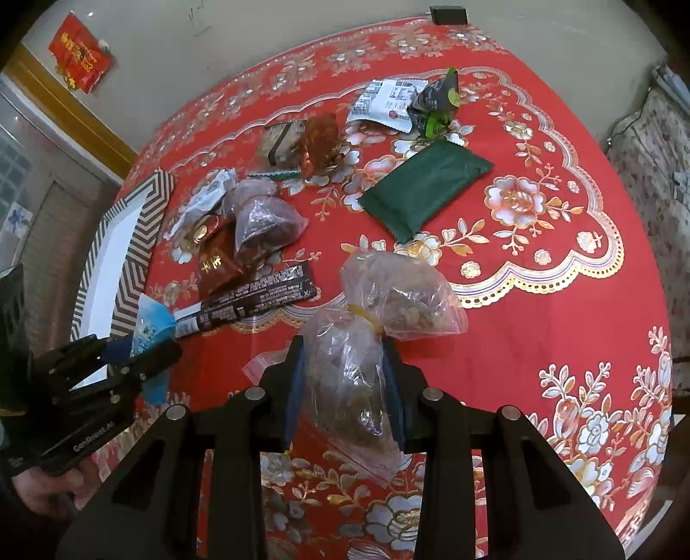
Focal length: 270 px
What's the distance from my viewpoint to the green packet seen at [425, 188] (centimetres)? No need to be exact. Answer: The green packet seen at [425, 188] appears at a camera distance of 17 centimetres.
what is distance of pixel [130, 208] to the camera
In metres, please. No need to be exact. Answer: Pixel [130, 208] lies at roughly 0.34 metres from the camera.
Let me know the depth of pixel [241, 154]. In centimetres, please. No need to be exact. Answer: From where the picture was taken, pixel [241, 154] is about 27 centimetres away.
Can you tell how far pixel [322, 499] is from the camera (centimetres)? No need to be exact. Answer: The depth of pixel [322, 499] is 12 centimetres.
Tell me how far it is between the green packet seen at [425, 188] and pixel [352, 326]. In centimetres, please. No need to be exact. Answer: A string stretched from the green packet seen at [425, 188] to pixel [352, 326] would measure 11 centimetres.
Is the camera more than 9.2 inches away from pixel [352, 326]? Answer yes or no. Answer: No
